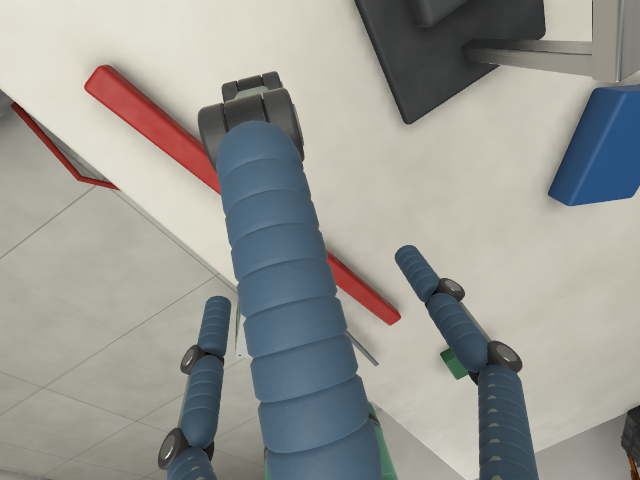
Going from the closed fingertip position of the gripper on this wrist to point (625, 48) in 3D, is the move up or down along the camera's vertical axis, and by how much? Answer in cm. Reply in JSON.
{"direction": "up", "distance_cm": 11.4}

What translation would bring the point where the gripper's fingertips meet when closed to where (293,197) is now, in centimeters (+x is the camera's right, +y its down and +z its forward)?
(0.7, -0.3, -12.7)

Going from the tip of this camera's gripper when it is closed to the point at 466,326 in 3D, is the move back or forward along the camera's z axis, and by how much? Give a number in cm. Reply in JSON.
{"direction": "back", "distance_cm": 3.6}

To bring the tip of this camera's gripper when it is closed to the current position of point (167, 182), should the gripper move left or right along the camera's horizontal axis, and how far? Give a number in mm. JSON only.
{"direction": "left", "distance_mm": 171}

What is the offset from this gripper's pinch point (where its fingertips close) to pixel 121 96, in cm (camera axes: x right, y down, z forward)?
(-17.6, -13.2, 11.1)

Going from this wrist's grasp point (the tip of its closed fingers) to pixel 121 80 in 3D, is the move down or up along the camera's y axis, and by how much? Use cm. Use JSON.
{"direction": "up", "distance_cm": 14.6}

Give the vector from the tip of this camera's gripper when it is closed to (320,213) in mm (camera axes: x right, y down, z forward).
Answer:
(12, -34, 255)

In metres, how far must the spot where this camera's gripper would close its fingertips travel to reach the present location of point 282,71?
0.231

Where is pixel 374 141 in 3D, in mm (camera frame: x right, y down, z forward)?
(69, -125, 387)

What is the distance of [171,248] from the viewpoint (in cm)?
133.5

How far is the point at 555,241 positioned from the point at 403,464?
2.338 metres

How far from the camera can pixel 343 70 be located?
33.4 centimetres

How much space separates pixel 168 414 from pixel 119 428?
0.321 meters

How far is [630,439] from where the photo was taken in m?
1.356

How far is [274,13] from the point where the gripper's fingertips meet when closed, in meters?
0.248

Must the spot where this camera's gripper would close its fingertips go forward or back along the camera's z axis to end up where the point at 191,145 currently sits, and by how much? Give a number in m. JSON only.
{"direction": "forward", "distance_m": 0.148}

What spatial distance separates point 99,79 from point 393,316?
20.52 inches

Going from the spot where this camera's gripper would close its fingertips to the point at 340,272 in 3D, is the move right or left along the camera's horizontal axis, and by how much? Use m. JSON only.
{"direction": "right", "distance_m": 0.043}

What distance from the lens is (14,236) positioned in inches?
46.10

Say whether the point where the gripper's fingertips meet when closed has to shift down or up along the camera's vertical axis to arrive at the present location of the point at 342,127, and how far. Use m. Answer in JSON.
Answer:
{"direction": "up", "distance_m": 0.133}
